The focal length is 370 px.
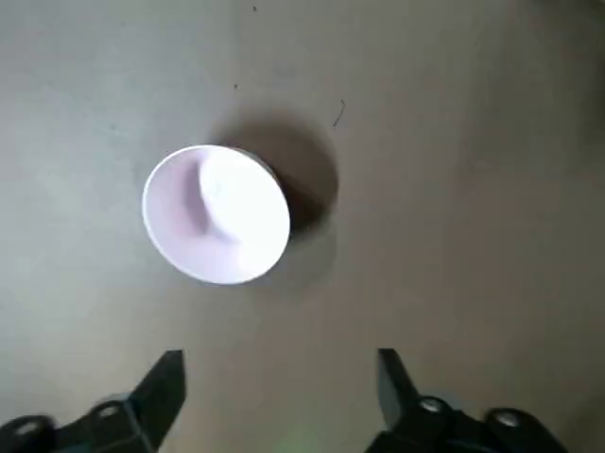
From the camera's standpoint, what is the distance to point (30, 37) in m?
0.289

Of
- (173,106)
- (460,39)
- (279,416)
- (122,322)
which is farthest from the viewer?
(279,416)

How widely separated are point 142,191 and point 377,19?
0.245 meters

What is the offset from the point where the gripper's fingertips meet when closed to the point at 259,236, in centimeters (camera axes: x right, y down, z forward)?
(-3.2, -4.7, 18.5)

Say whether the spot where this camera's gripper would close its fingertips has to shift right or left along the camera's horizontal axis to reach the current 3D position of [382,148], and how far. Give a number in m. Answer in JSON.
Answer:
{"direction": "right", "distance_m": 0.072}

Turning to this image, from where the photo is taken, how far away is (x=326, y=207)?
32.4 cm

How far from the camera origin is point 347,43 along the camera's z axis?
26.7cm

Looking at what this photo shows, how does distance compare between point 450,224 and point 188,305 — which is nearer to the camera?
point 450,224

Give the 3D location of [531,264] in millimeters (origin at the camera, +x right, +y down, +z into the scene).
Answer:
(205, 33, 326)

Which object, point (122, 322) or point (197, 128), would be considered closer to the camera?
point (197, 128)

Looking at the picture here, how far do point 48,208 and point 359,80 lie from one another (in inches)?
12.44

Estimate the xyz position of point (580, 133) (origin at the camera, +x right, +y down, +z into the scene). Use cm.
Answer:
(21.1, -7.2, 27.6)

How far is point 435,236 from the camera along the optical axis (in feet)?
1.065

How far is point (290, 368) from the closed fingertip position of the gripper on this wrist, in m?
0.276

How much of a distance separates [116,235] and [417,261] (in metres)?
0.292

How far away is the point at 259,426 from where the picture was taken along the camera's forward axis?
0.458 meters

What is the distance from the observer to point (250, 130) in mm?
303

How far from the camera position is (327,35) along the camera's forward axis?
0.266 meters

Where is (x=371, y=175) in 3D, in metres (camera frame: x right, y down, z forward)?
(0.056, -0.045, 0.307)

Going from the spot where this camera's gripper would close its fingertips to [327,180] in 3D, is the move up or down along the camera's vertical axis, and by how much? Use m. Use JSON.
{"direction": "up", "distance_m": 0.095}

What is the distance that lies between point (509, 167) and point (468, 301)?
13.3 cm

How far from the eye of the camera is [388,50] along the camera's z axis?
10.48 inches

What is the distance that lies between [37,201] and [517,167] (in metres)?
0.436

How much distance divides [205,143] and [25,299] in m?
0.292

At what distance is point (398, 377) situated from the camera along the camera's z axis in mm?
116

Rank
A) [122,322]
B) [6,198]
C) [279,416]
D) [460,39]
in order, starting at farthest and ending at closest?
[279,416] > [122,322] > [6,198] > [460,39]

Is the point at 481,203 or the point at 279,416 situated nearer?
the point at 481,203
